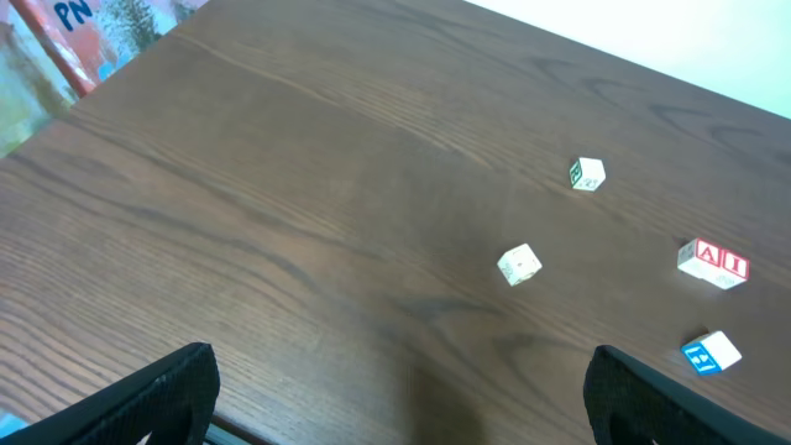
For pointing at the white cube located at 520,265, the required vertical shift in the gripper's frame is down.
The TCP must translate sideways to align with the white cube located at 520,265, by 5.1 in to the right.
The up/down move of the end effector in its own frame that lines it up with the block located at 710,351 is 8.6 in down.
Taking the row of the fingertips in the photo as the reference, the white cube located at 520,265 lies above it.
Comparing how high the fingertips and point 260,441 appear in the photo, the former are higher.
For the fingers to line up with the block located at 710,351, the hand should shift 12.2 in to the right.
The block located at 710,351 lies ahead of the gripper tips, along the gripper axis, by 9.0 in.
